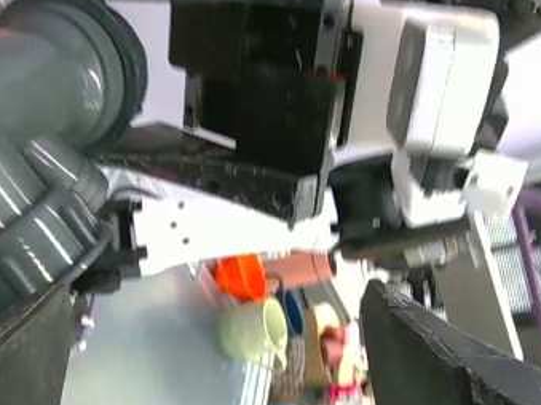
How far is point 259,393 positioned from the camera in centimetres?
107.9

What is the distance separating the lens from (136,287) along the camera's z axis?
83.0cm

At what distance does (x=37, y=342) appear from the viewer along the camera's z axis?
118 millimetres

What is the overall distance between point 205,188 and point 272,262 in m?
0.941

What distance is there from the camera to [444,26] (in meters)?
0.214

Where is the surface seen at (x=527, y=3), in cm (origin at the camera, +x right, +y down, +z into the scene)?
(10.7, -8.3, 27.4)

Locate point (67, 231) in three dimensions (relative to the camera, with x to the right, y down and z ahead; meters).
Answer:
(-0.055, 0.008, 0.164)

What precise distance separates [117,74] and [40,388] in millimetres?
148

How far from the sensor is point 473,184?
23.1cm

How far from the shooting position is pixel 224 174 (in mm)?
267

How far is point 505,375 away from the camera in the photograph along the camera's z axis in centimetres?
9.4

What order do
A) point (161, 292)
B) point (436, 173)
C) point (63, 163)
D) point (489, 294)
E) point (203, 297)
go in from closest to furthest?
1. point (63, 163)
2. point (436, 173)
3. point (161, 292)
4. point (203, 297)
5. point (489, 294)

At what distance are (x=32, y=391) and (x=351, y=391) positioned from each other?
3.699 metres

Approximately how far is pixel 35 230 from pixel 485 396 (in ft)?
0.376

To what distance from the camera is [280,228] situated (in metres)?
0.598

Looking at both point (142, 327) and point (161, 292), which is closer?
point (142, 327)

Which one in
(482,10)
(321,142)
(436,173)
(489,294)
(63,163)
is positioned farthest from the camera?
(489,294)

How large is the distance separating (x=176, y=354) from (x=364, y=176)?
42.5cm

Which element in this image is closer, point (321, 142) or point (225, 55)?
point (321, 142)

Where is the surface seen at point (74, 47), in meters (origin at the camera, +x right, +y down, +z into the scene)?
(-0.072, -0.057, 0.222)

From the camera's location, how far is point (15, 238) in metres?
0.152

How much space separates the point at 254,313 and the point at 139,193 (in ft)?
1.468

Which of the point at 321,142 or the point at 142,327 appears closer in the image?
the point at 321,142
